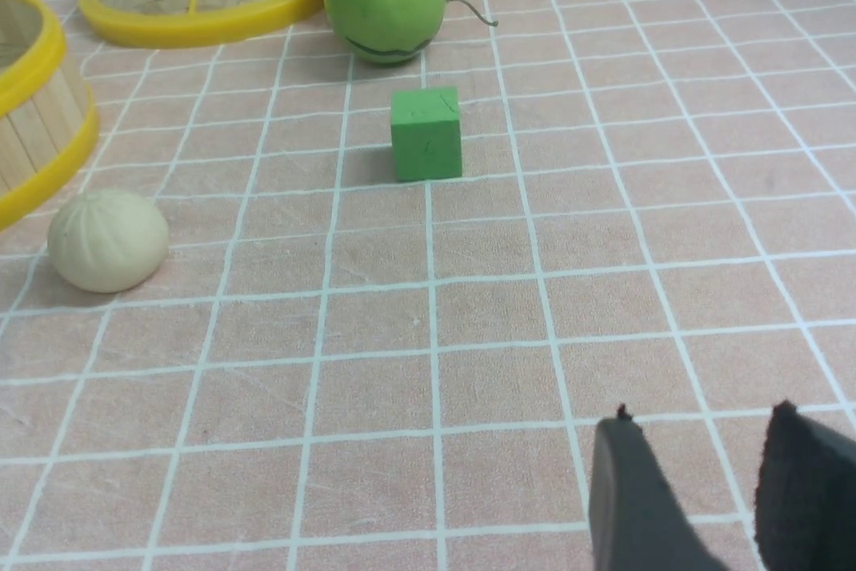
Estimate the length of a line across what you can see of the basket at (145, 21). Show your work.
Physical span ≈ 15.7 cm
Edge pixels: (87, 21), (296, 21)
Apparent span = 296 - 87 = 209 px
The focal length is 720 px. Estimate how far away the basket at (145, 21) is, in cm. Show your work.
Depth = focal length * physical span / apparent span = 720 * 15.7 / 209 = 54.1 cm
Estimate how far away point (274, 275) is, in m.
0.337
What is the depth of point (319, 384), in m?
0.288
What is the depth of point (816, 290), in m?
0.298
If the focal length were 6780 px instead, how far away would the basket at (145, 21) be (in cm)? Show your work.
Depth = focal length * physical span / apparent span = 6780 * 15.7 / 209 = 509.3 cm
